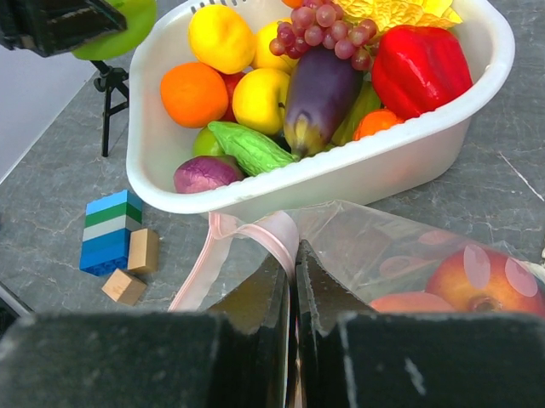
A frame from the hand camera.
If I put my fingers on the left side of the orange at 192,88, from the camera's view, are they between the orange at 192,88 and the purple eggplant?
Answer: no
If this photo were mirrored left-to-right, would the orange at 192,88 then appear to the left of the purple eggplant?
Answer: no
